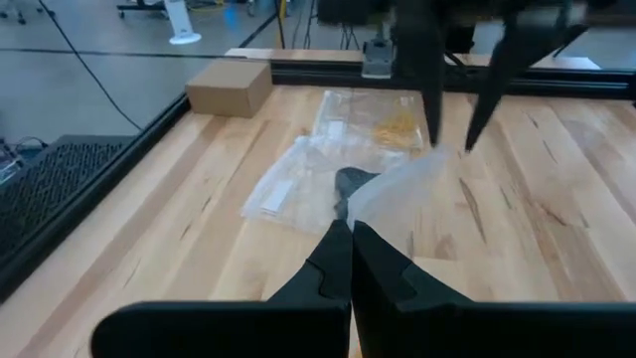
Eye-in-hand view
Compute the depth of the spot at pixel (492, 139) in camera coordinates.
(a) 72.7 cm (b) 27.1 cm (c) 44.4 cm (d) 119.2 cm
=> c
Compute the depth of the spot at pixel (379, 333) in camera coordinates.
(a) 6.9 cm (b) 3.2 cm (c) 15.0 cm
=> a
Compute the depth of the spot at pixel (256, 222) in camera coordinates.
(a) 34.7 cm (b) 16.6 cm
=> a
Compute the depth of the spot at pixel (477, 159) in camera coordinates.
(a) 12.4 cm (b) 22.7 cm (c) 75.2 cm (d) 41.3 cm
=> d
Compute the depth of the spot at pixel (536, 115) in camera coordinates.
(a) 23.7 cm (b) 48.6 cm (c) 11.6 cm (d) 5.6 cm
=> b
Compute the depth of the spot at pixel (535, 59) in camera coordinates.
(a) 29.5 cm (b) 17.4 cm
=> b
